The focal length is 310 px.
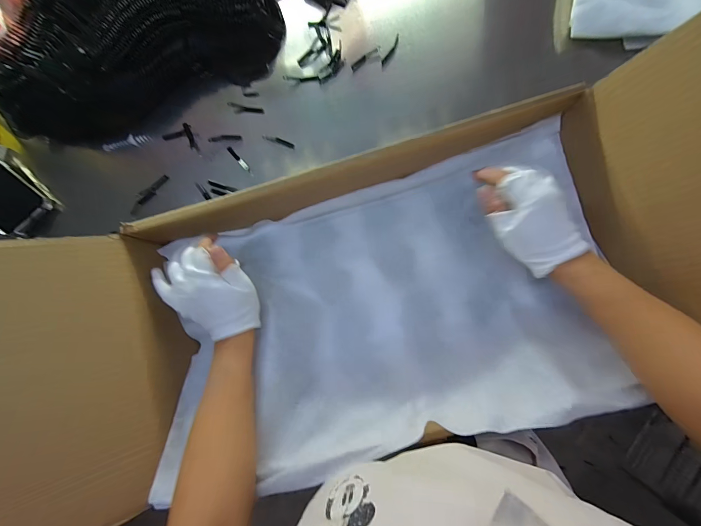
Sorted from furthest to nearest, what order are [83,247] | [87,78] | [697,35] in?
[87,78]
[83,247]
[697,35]

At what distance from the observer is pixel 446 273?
43.1 cm

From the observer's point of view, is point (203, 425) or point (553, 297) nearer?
point (203, 425)

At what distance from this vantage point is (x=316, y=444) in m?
0.353

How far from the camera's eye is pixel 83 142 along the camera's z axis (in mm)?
499

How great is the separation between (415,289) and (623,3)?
47.3cm

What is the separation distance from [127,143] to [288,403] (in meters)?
0.472

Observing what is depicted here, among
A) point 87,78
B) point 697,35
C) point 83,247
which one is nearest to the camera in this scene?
point 697,35

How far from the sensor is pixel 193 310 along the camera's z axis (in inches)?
14.58

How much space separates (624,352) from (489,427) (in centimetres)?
14.8

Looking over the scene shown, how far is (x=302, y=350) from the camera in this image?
16.11 inches

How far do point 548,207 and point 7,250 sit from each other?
555 millimetres

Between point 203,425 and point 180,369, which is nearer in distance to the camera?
point 203,425

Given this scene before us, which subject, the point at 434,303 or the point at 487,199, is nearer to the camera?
the point at 487,199

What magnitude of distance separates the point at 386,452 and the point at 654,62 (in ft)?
1.538

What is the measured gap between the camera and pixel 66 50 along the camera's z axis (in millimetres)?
439

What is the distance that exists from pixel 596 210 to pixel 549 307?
0.436ft

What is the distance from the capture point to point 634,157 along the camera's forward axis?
0.325m

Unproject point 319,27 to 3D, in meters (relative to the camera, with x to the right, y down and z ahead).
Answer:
(-0.048, -0.367, 0.476)

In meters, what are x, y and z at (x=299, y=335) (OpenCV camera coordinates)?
(-0.070, 0.099, 0.415)

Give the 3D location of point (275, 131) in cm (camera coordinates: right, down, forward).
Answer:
(-11.2, -19.6, 45.7)

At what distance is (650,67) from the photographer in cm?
29.7

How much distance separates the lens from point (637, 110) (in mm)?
315
